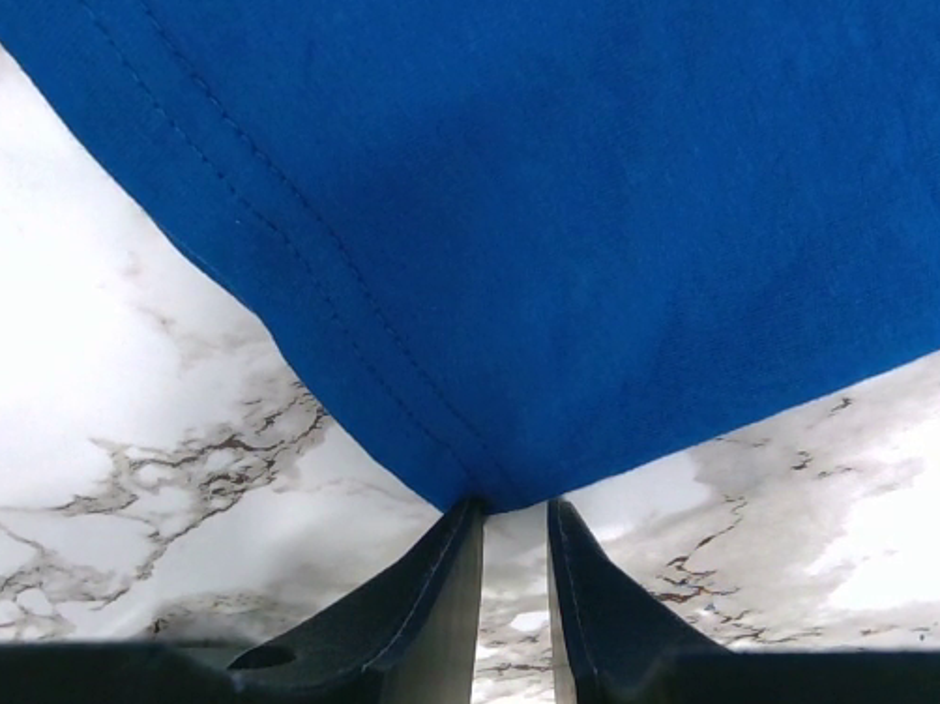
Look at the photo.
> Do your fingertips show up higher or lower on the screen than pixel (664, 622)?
higher
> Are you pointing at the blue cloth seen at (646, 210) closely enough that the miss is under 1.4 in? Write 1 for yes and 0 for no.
0
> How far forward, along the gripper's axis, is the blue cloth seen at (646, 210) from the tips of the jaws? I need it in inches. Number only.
0.6
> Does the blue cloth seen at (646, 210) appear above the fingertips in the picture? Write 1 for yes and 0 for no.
1
